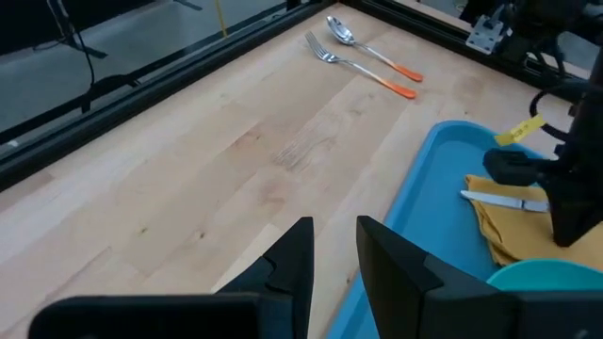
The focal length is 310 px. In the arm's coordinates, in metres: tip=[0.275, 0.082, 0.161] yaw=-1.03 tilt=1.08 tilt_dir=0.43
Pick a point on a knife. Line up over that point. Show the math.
Knife: pixel (507, 201)
Going straight down, the gripper lands: below the image
Gap right in the image ≈ 0.261 m
Gap up in the image ≈ 0.153 m
Image right, in the arm's axes = (cos(yaw), sin(yaw)) = (cos(-1.03), sin(-1.03)) = (0.515, -0.857)
Image up, in the arm's axes = (-sin(yaw), cos(yaw)) = (0.857, 0.515)
Move = gap right × image right + gap up × image up = 0.261 × (0.515, -0.857) + 0.153 × (0.857, 0.515) = (0.266, -0.145) m
New position = tip + move = (0.275, 0.082) + (0.266, -0.145) = (0.541, -0.063) m
Distance to move = √(0.266² + (-0.145)²) = 0.303 m
Already lined up (within 0.02 m)? 0.303 ≥ 0.02, so no
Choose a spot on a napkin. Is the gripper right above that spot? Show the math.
Napkin: pixel (515, 230)
Going straight down, the gripper lands: below the image
Gap right in the image ≈ 0.257 m
Gap up in the image ≈ 0.117 m
Image right, in the arm's axes = (cos(yaw), sin(yaw)) = (cos(-1.03), sin(-1.03)) = (0.515, -0.857)
Image up, in the arm's axes = (-sin(yaw), cos(yaw)) = (0.857, 0.515)
Move = gap right × image right + gap up × image up = 0.257 × (0.515, -0.857) + 0.117 × (0.857, 0.515) = (0.233, -0.160) m
New position = tip + move = (0.275, 0.082) + (0.233, -0.160) = (0.508, -0.078) m
Distance to move = √(0.233² + (-0.160)²) = 0.283 m
Lined up (within 0.02 m)? 0.283 ≥ 0.02, so no
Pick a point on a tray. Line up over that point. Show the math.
Tray: pixel (443, 231)
Going straight down, the gripper lands: below the image
Gap right in the image ≈ 0.174 m
Gap up in the image ≈ 0.113 m
Image right, in the arm's axes = (cos(yaw), sin(yaw)) = (cos(-1.03), sin(-1.03)) = (0.515, -0.857)
Image up, in the arm's axes = (-sin(yaw), cos(yaw)) = (0.857, 0.515)
Move = gap right × image right + gap up × image up = 0.174 × (0.515, -0.857) + 0.113 × (0.857, 0.515) = (0.186, -0.091) m
New position = tip + move = (0.275, 0.082) + (0.186, -0.091) = (0.461, -0.009) m
Distance to move = √(0.186² + (-0.091)²) = 0.207 m
Already lined up (within 0.02 m)? 0.207 ≥ 0.02, so no
